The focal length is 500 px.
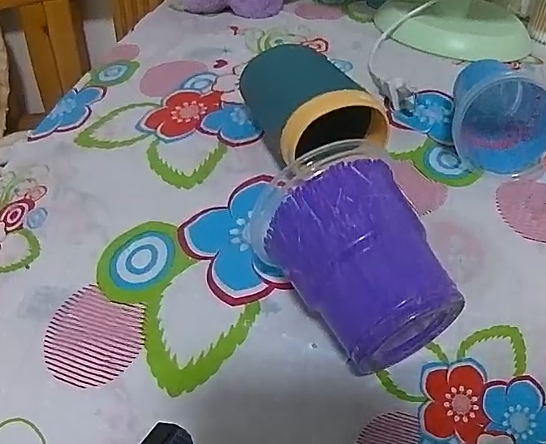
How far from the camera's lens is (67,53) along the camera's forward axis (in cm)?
66.4

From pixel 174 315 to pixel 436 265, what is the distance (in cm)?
12.9

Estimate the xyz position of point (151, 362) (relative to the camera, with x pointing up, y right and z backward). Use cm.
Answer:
(-6.3, -5.9, -22.2)

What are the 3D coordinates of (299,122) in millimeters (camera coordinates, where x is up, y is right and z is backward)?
(55, 13, -273)

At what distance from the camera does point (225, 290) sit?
251 mm

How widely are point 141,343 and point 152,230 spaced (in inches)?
2.96

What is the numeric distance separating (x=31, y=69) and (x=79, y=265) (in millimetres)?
592

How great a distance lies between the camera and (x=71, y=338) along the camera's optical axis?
234 millimetres

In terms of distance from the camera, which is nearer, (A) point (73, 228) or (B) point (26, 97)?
(A) point (73, 228)

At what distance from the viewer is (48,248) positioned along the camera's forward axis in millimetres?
282

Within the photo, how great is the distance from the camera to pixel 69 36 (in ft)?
2.118

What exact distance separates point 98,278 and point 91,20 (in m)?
0.540

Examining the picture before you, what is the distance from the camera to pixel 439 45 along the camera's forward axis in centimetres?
44.8

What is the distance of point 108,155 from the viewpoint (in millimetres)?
346

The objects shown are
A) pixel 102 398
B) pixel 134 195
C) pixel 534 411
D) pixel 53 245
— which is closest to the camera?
pixel 534 411

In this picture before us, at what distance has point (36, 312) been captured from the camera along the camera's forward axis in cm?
24.8

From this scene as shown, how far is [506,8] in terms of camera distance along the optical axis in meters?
0.549

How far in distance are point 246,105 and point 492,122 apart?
0.183m

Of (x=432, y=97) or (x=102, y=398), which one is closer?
(x=102, y=398)

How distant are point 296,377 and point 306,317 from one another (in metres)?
0.033

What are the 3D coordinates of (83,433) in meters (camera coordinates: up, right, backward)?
(-0.088, -0.089, -0.198)

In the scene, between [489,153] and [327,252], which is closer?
[327,252]

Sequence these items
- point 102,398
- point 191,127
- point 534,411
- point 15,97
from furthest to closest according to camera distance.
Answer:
point 15,97 > point 191,127 > point 102,398 > point 534,411
